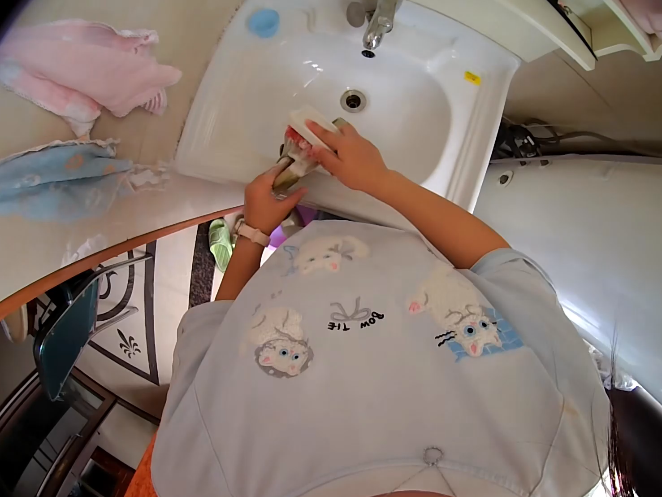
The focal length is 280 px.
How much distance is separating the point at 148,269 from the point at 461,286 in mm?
1693

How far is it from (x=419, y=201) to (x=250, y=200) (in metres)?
0.247

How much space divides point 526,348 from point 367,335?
126mm

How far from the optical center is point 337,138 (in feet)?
1.215

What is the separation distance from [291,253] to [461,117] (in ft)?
1.463

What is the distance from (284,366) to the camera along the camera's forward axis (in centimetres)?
19.1

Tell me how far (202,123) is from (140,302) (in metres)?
1.505

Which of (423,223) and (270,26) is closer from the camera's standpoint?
(423,223)

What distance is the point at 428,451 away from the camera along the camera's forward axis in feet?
0.396

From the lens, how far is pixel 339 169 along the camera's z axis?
0.357 m

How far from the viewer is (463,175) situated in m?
0.498

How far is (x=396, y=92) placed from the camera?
53.3 cm

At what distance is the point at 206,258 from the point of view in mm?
1344

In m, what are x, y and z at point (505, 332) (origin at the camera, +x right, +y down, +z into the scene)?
(0.138, 0.066, 0.178)

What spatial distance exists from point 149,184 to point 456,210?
48.5cm

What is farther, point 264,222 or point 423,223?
point 264,222

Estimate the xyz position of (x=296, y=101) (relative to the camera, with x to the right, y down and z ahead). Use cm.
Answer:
(-8.2, -32.6, 54.7)

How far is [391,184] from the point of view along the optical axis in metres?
0.346

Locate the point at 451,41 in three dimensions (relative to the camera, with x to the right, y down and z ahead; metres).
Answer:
(0.241, -0.452, 0.421)

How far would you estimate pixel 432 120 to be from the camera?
513mm
